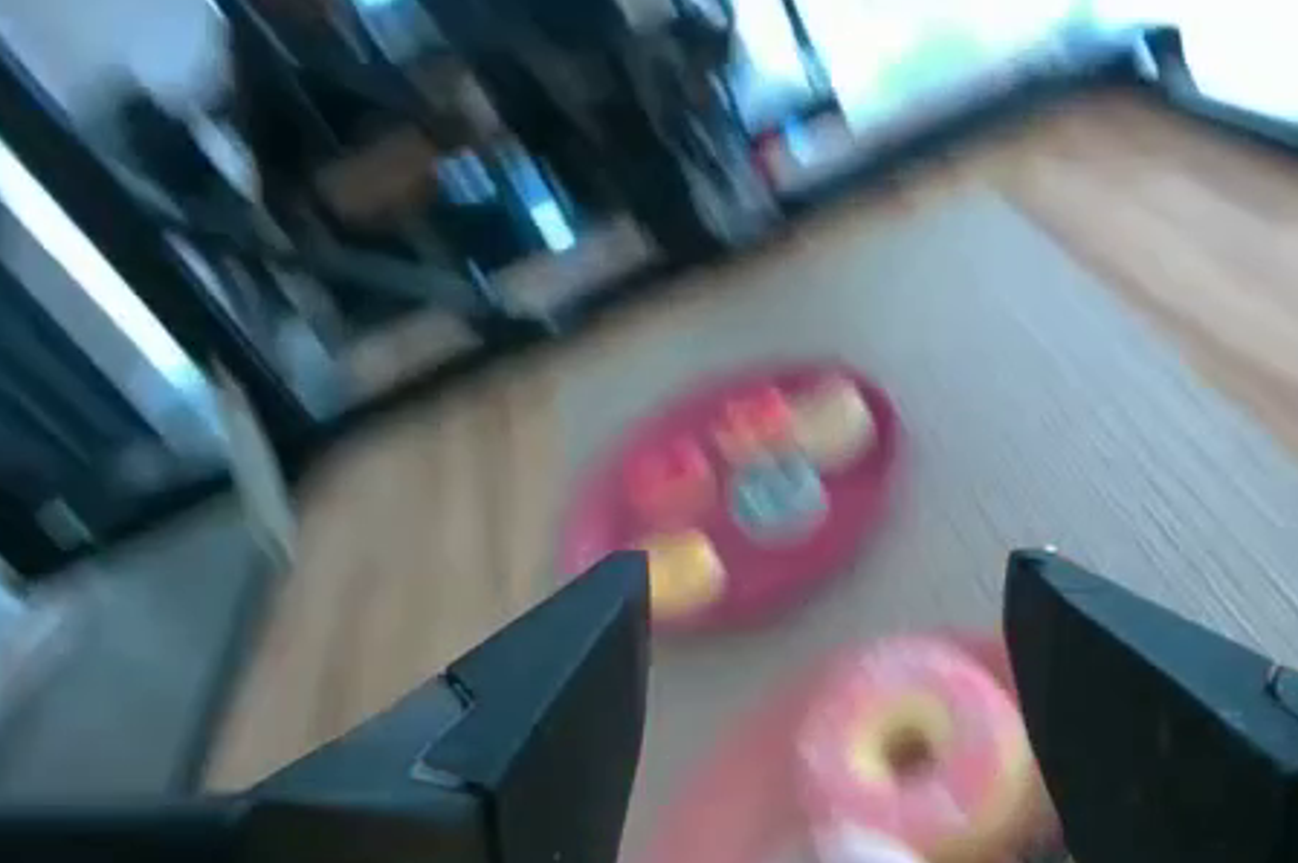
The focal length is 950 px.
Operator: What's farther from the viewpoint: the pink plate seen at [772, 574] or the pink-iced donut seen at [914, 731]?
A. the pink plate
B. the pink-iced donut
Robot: A. the pink plate
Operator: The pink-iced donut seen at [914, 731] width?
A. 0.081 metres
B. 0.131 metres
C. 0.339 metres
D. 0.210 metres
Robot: A. 0.081 metres
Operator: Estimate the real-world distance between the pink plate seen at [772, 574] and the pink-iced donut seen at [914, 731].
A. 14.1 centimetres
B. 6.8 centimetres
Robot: A. 14.1 centimetres
